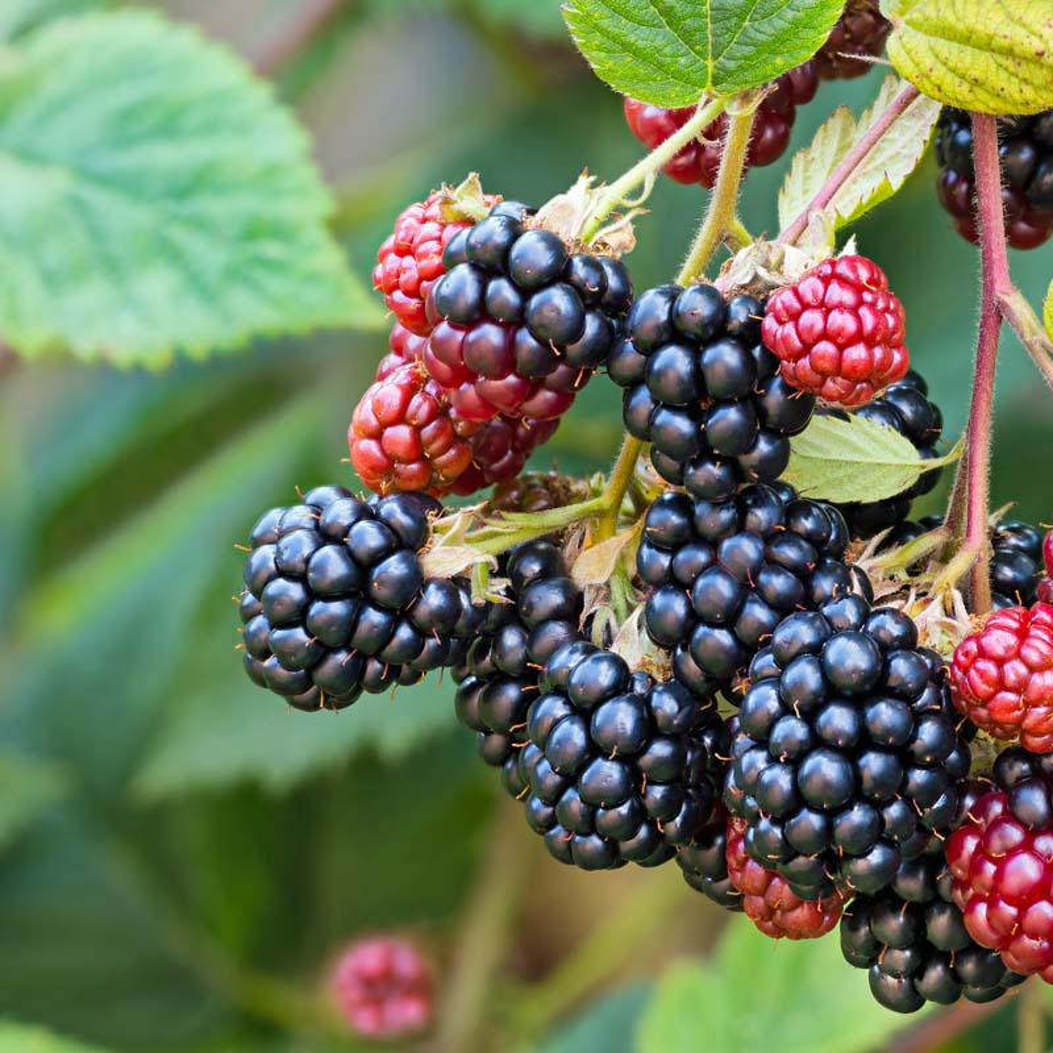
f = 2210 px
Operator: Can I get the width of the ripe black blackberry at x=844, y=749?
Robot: 0.7 inches
